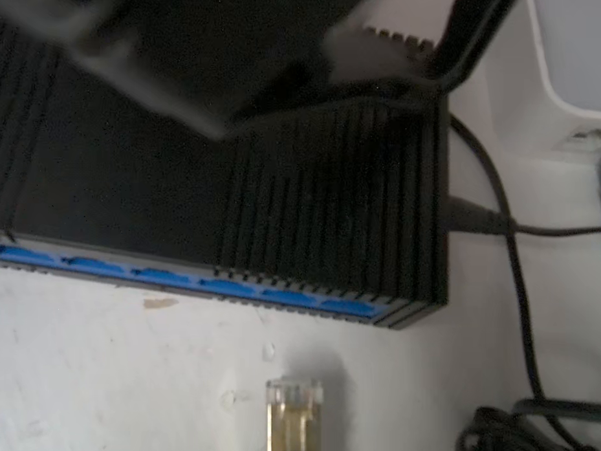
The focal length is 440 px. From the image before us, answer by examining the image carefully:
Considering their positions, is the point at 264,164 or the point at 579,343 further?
the point at 579,343

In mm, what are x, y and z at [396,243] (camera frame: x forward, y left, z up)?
(99, -22, -4)

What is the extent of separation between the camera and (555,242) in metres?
0.140

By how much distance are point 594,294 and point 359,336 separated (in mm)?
79

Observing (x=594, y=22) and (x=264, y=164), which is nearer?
(x=264, y=164)

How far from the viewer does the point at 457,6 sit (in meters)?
0.083

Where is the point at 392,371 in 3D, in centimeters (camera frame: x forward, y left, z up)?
(11.4, -2.5, -3.7)

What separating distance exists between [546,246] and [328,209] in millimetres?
83

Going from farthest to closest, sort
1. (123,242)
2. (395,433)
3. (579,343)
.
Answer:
1. (579,343)
2. (395,433)
3. (123,242)

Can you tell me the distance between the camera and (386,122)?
0.355 feet

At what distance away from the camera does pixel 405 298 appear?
3.69 inches

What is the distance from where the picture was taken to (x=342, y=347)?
0.374 ft

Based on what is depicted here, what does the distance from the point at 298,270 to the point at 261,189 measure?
1.8 cm

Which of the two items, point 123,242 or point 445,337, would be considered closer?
point 123,242

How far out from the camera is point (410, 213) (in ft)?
0.330

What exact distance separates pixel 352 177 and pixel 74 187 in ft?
0.193

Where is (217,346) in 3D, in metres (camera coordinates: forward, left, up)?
(0.107, 0.021, -0.029)

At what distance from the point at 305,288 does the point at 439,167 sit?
0.140ft

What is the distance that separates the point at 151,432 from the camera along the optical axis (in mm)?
97

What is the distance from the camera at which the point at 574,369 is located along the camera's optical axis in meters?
0.126

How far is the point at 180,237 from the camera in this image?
0.291 feet

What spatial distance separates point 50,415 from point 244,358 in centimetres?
4.6

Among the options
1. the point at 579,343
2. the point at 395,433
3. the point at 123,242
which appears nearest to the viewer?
the point at 123,242
